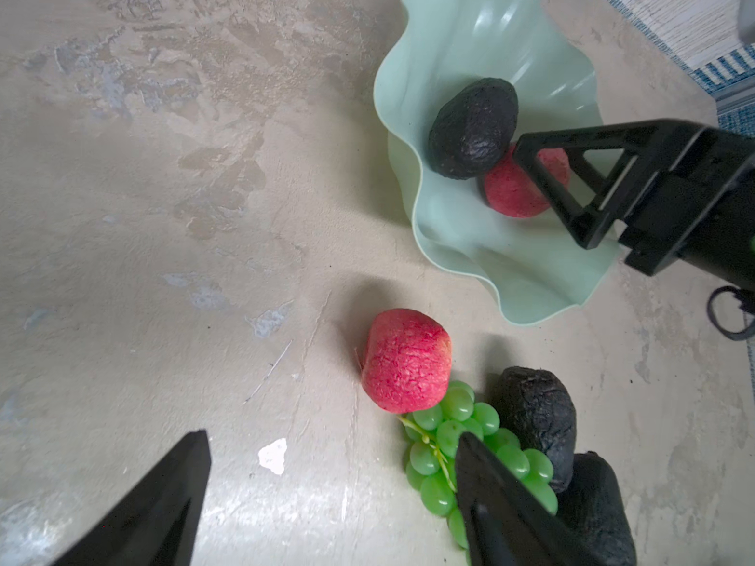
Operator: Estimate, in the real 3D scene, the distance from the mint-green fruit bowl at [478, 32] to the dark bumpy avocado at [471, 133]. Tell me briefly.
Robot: Estimated: 8.5 centimetres.
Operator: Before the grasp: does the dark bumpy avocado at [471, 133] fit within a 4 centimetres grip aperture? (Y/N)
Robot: N
